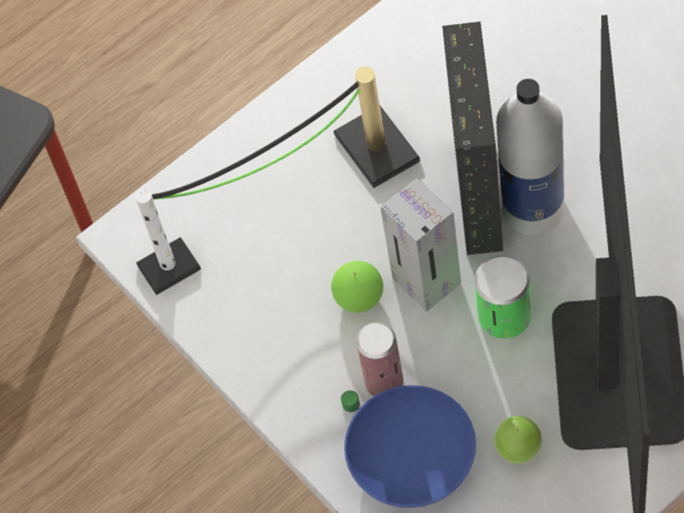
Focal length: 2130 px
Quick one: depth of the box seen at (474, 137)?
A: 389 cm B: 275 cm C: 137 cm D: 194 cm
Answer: B
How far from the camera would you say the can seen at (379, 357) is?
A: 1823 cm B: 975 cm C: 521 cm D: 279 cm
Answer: D
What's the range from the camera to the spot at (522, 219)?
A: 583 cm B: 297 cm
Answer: B
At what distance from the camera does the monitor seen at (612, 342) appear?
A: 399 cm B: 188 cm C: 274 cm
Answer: C
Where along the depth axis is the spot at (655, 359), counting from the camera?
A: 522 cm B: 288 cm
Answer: B
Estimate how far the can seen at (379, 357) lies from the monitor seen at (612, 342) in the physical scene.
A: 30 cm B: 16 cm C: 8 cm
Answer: A
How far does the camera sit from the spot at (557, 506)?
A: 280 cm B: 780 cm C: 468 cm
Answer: A
